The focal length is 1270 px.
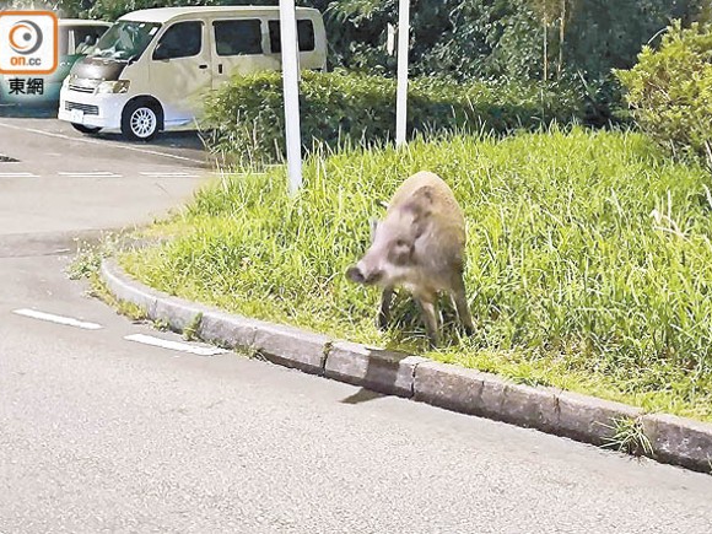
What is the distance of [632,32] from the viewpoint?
18.4 m

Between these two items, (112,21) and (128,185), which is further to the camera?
(112,21)

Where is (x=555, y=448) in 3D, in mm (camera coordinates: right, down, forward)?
(850, 774, 5396)

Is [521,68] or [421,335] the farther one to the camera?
[521,68]

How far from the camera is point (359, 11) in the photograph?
67.0ft

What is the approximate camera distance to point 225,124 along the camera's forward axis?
15.3 meters

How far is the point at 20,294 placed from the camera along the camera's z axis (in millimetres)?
8364

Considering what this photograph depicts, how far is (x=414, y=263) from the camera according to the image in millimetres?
6313

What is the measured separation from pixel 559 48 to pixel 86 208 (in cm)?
850

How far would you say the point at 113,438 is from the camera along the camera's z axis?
17.5 ft

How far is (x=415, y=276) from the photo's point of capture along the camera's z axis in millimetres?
6332

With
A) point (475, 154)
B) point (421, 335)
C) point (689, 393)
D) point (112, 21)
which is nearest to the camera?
point (689, 393)

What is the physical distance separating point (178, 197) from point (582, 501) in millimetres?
9065

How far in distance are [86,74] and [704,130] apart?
40.6 feet

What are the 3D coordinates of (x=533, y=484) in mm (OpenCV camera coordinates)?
(693, 849, 4946)

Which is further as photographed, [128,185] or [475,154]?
[128,185]

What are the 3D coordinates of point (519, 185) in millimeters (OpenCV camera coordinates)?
(1166, -577, 9010)

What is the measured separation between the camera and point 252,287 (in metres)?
7.57

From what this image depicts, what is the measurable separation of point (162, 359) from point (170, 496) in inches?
83.3

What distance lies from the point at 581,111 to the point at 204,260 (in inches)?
404

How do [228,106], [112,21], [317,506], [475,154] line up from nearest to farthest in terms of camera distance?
[317,506]
[475,154]
[228,106]
[112,21]

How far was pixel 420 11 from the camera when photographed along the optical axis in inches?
803

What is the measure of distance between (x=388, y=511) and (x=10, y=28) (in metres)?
20.9
